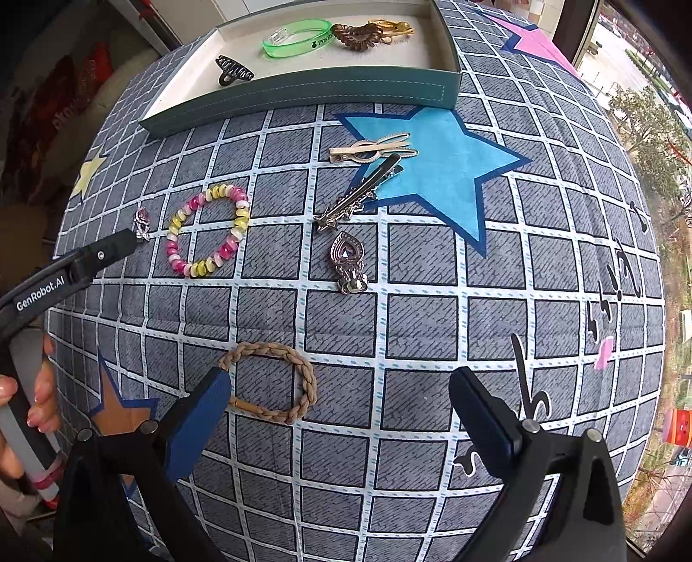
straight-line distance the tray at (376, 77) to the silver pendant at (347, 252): 12.3 centimeters.
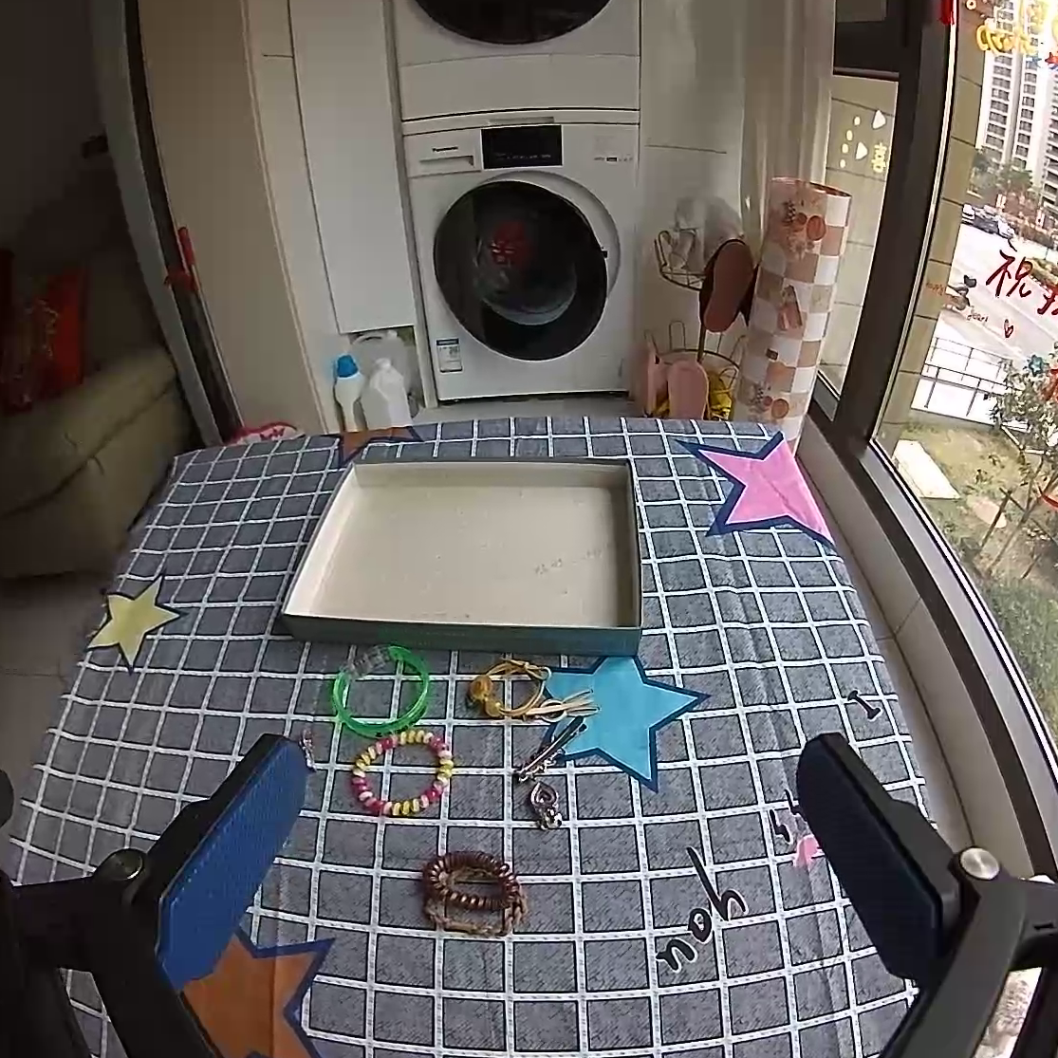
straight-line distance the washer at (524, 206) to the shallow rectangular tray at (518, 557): 107.8 centimeters.
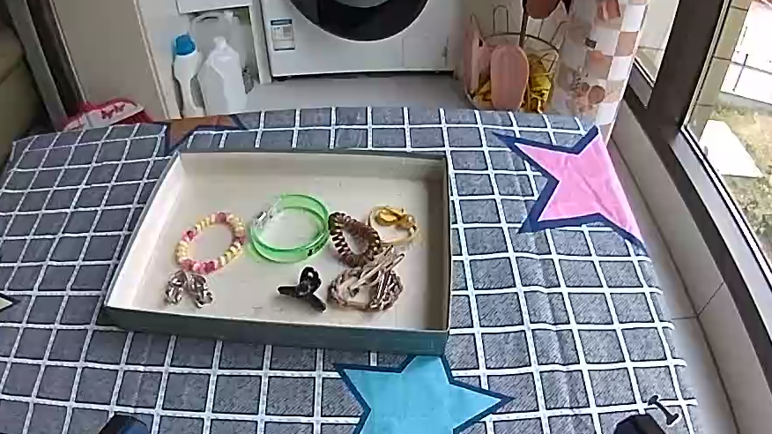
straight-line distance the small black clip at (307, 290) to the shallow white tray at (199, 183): 20.7 centimeters.
